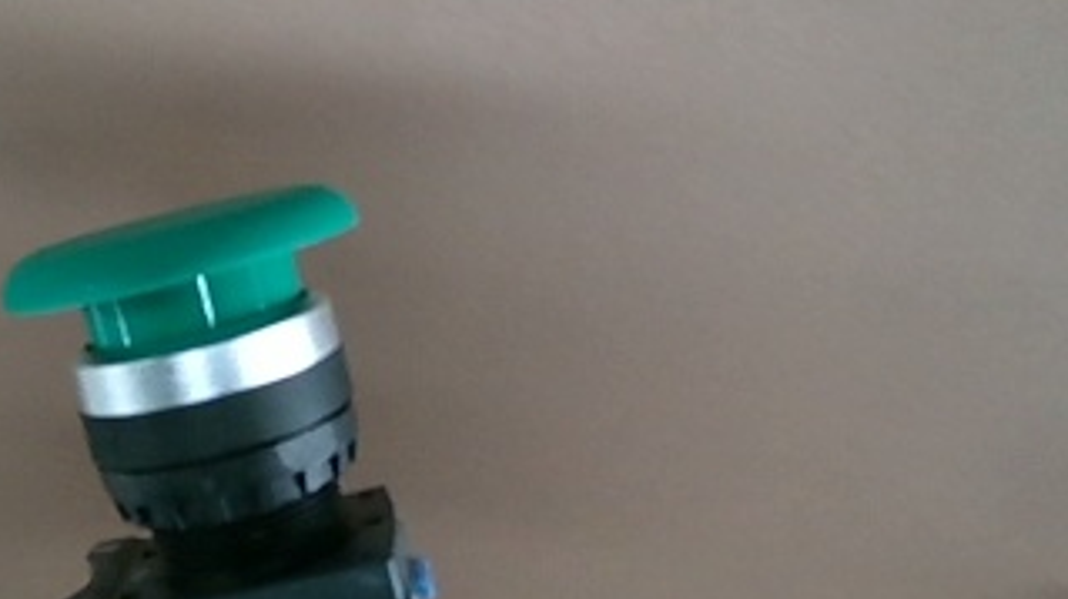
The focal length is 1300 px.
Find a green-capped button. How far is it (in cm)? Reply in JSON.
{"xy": [192, 276], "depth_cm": 13.7}
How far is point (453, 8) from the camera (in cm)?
31.0
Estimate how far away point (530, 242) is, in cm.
32.2
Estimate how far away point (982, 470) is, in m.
0.337
